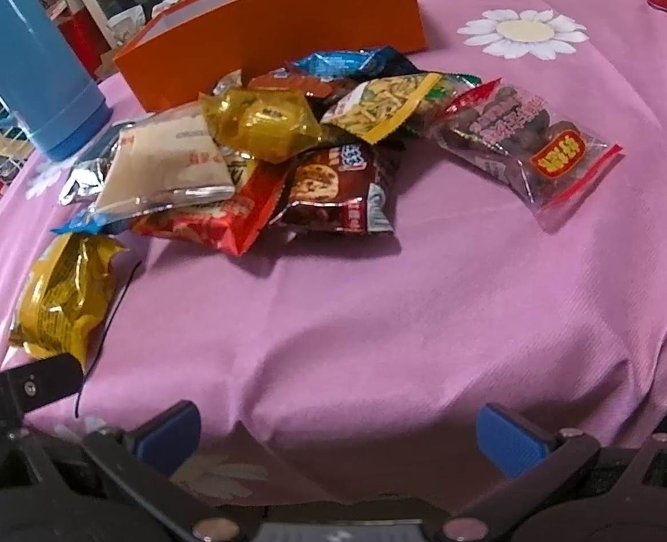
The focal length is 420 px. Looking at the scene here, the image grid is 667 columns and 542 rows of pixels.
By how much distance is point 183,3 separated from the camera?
43.6cm

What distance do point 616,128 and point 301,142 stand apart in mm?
212

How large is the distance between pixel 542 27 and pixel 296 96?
0.30 meters

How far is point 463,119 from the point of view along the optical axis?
0.775ft

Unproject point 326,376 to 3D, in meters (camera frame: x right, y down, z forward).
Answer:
(-0.003, 0.048, 0.190)

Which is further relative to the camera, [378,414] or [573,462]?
[378,414]

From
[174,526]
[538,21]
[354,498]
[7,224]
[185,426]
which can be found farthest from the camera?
[7,224]

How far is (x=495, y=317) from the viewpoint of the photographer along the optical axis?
18.1 cm

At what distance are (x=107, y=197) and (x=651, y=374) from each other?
30.6 centimetres

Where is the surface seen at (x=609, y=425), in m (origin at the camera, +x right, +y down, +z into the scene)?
(0.122, 0.066, 0.150)

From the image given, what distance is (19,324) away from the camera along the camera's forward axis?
0.23 metres

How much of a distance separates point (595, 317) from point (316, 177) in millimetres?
164

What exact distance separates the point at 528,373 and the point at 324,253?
0.411 feet

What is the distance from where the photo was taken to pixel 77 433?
0.23 metres

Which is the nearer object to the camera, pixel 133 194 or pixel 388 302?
pixel 388 302

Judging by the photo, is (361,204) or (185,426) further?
(361,204)

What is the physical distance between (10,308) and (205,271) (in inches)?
9.61

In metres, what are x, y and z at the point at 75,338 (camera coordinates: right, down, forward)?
(-0.164, 0.040, 0.231)

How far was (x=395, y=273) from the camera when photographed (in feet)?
0.70

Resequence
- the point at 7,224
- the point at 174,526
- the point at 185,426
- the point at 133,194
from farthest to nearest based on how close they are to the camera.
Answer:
the point at 7,224, the point at 133,194, the point at 185,426, the point at 174,526

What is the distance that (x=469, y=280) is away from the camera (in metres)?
0.20

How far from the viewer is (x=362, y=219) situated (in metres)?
0.22

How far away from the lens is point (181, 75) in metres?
0.36
